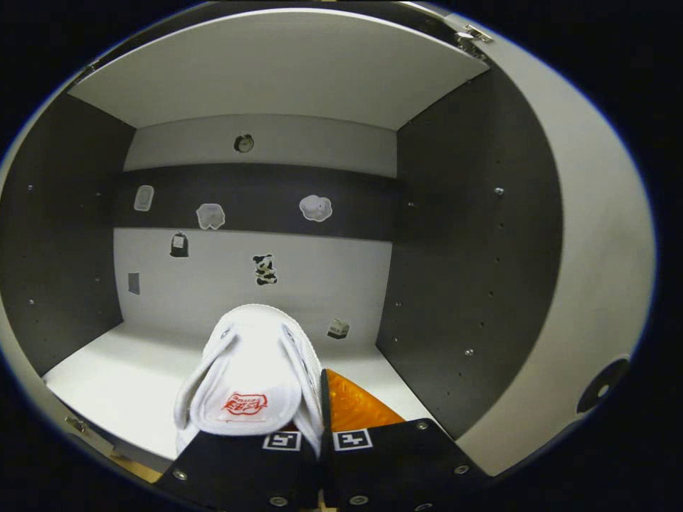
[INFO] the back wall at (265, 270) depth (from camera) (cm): 32
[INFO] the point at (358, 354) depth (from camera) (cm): 34
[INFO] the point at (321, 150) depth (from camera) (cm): 31
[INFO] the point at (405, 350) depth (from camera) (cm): 27
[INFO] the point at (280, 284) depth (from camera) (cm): 33
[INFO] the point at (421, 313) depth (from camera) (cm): 25
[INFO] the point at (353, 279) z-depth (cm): 35
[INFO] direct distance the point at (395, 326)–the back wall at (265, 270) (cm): 21
